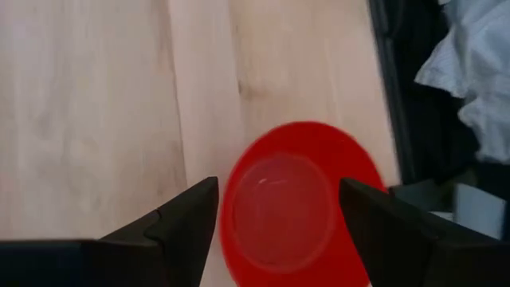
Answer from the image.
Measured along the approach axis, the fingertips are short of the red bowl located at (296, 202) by 8.4 centimeters.
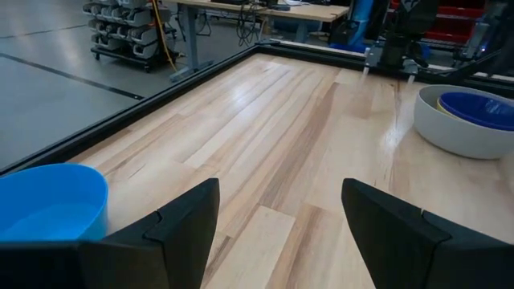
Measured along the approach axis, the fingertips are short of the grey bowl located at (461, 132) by 24.9 centimeters.
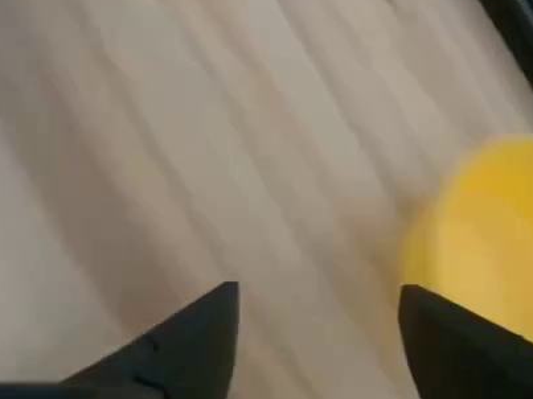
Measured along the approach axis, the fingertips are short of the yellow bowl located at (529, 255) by 10.5 centimeters.
